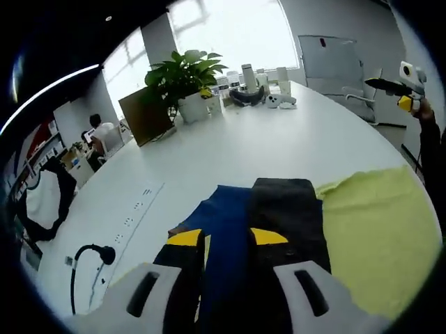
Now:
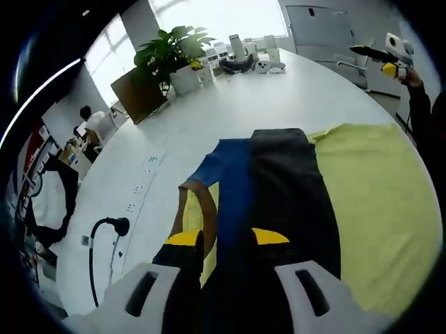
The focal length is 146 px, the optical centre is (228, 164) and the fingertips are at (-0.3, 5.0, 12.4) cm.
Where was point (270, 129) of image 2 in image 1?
[275, 178]
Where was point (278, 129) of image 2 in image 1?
[283, 179]
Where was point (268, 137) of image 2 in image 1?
[272, 188]
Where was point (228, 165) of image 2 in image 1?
[224, 216]
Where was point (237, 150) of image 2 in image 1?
[235, 200]
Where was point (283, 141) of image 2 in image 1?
[288, 194]
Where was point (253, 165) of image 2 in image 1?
[252, 219]
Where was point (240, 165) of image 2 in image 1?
[236, 219]
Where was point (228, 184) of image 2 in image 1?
[220, 238]
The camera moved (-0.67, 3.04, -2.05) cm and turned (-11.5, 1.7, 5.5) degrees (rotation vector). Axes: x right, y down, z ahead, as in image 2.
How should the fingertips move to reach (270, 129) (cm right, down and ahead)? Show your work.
Same point in image 1: (275, 178)
Lens distortion: too large to triangulate
Depth by eye ≈ 23.7 cm
Right of the camera ≈ 7.3 cm
Down from the camera ≈ -6.0 cm
Offset = (right, down, depth) - fingertips = (7.3, -6.0, 23.7) - (-0.3, 5.0, 12.4) = (7.6, -11.0, 11.3) cm
Between the fingers? no
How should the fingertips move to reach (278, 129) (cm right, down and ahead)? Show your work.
Same point in image 1: (283, 179)
Lens distortion: too large to triangulate
Depth by eye ≈ 23.2 cm
Right of the camera ≈ 8.5 cm
Down from the camera ≈ -5.9 cm
Offset = (right, down, depth) - fingertips = (8.5, -5.9, 23.2) - (-0.3, 5.0, 12.4) = (8.8, -10.9, 10.8) cm
Between the fingers? no
